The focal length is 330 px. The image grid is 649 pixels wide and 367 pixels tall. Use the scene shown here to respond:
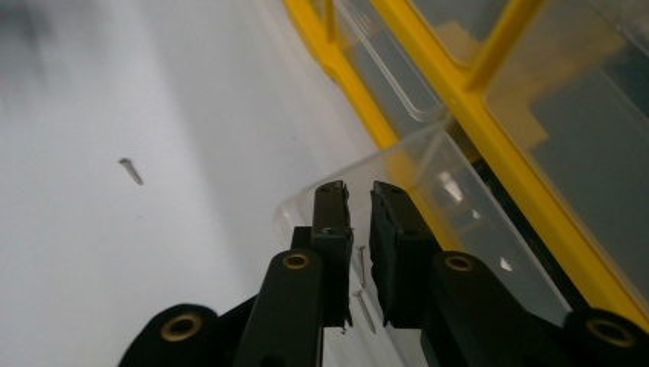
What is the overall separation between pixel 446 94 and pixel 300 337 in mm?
114

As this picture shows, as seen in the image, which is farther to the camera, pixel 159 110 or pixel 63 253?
pixel 159 110

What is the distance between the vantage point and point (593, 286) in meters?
0.107

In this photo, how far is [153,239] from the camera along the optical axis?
0.776ft

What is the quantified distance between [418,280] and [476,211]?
96mm

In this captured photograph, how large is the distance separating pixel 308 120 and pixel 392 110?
0.072 m

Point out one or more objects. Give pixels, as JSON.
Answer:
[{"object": "clear drawer", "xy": [429, 191]}]

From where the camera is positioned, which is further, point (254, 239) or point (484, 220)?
point (254, 239)

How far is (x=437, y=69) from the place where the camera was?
0.131m

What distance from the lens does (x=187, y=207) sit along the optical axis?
0.796 feet

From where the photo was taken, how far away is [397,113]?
0.211m

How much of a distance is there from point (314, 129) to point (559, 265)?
7.02 inches

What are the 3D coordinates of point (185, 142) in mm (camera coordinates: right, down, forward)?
(-108, -32, 260)

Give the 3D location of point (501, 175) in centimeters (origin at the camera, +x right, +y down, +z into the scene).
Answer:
(6.6, -0.3, 12.3)

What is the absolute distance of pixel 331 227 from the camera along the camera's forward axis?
0.078 meters

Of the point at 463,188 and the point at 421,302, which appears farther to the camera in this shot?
the point at 463,188

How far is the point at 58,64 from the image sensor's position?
29.4 cm

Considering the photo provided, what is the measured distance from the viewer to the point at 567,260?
0.368ft
